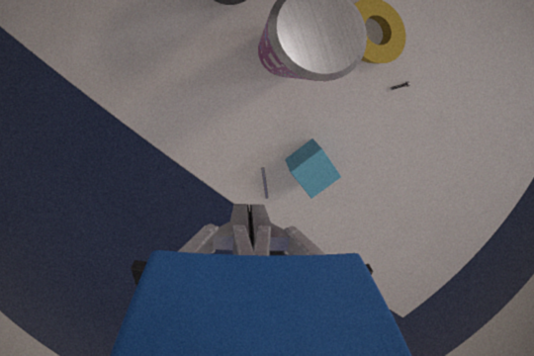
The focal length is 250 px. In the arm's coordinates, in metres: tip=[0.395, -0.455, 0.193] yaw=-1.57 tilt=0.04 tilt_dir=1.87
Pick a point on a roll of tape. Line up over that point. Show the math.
Roll of tape: at (389, 30)
Going straight down, the gripper lands at: (248, 151)
Error right in the picture ≈ 0.140 m
Error up in the picture ≈ 0.149 m
Picture right, in the arm's axes = (cos(yaw), sin(yaw)) = (cos(-1.57), sin(-1.57)) = (0.001, -1.000)
Picture up, in the arm's axes = (-sin(yaw), cos(yaw)) = (1.000, 0.001)
Move = error right × picture right + error up × picture up = 0.140 × (0.001, -1.000) + 0.149 × (1.000, 0.001) = (0.149, -0.140) m
Goal = tip + move = (0.395, -0.455) + (0.149, -0.140) = (0.544, -0.595) m
Distance to move = √(0.149² + (-0.140)²) = 0.204 m
Lined up before moving (within 0.02 m)? 0.204 ≥ 0.02, so no
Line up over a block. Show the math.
Block: at (311, 168)
Going straight down, the gripper lands at: (248, 151)
Error right in the picture ≈ 0.061 m
Error up in the picture ≈ -0.001 m
Picture right, in the arm's axes = (cos(yaw), sin(yaw)) = (cos(-1.57), sin(-1.57)) = (0.001, -1.000)
Picture up, in the arm's axes = (-sin(yaw), cos(yaw)) = (1.000, 0.001)
Move = error right × picture right + error up × picture up = 0.061 × (0.001, -1.000) + (-0.001) × (1.000, 0.001) = (-0.001, -0.061) m
Goal = tip + move = (0.395, -0.455) + (-0.001, -0.061) = (0.394, -0.516) m
Distance to move = √((-0.001)² + (-0.061)²) = 0.061 m
Lined up before moving (within 0.02 m)? 0.061 ≥ 0.02, so no
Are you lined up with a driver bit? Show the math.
Driver bit: at (264, 182)
Going straight down, the gripper lands at: (248, 151)
Error right in the picture ≈ 0.019 m
Error up in the picture ≈ -0.034 m
Picture right, in the arm's axes = (cos(yaw), sin(yaw)) = (cos(-1.57), sin(-1.57)) = (0.001, -1.000)
Picture up, in the arm's axes = (-sin(yaw), cos(yaw)) = (1.000, 0.001)
Move = error right × picture right + error up × picture up = 0.019 × (0.001, -1.000) + (-0.034) × (1.000, 0.001) = (-0.034, -0.019) m
Goal = tip + move = (0.395, -0.455) + (-0.034, -0.019) = (0.361, -0.474) m
Distance to move = √((-0.034)² + (-0.019)²) = 0.039 m
Lined up (within 0.02 m)? 0.039 ≥ 0.02, so no
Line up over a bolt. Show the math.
Bolt: at (400, 85)
Going straight down, the gripper lands at: (248, 151)
Error right in the picture ≈ 0.167 m
Error up in the picture ≈ 0.093 m
Picture right, in the arm's axes = (cos(yaw), sin(yaw)) = (cos(-1.57), sin(-1.57)) = (0.001, -1.000)
Picture up, in the arm's axes = (-sin(yaw), cos(yaw)) = (1.000, 0.001)
Move = error right × picture right + error up × picture up = 0.167 × (0.001, -1.000) + 0.093 × (1.000, 0.001) = (0.093, -0.167) m
Goal = tip + move = (0.395, -0.455) + (0.093, -0.167) = (0.488, -0.622) m
Distance to move = √(0.093² + (-0.167)²) = 0.191 m
Lined up before moving (within 0.02 m)? 0.191 ≥ 0.02, so no
